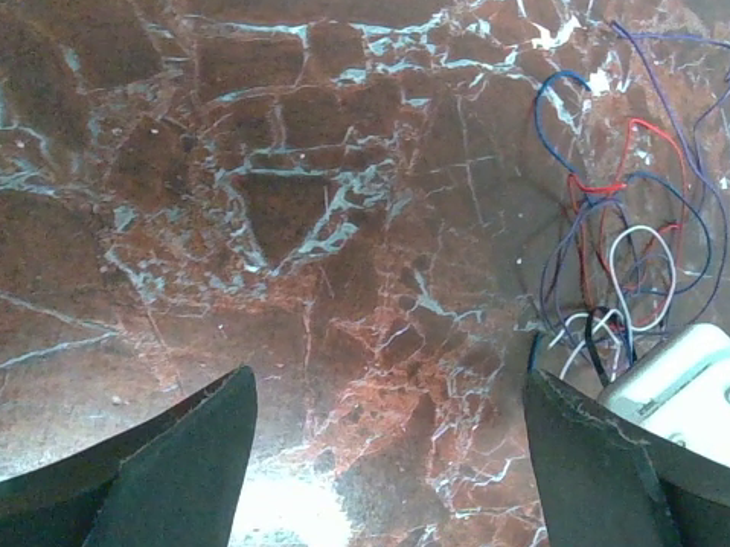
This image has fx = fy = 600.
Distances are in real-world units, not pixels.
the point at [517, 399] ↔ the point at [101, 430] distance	21.6 cm
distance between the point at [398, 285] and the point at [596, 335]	16.1 cm
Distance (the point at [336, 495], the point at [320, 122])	16.4 cm
